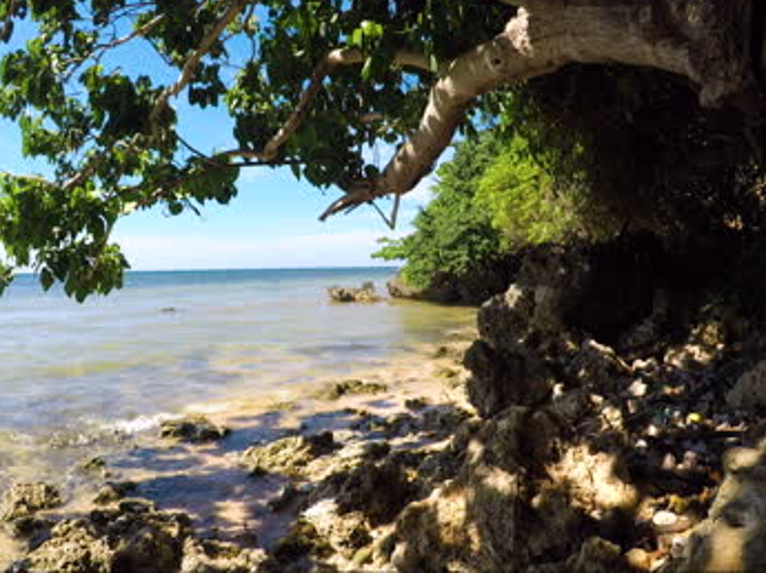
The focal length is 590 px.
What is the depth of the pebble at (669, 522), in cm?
320.5
